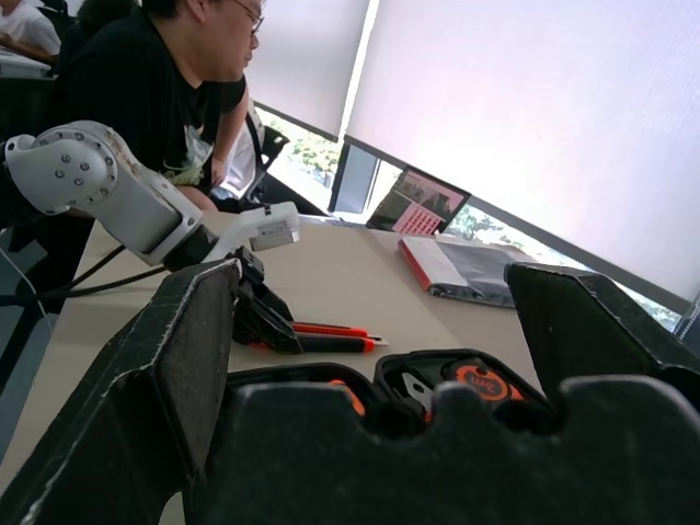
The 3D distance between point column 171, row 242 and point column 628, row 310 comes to 318mm.
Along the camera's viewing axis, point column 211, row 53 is 859mm out.
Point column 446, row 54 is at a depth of 1218mm.
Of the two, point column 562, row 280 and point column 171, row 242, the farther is point column 171, row 242.
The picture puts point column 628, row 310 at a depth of 68mm.
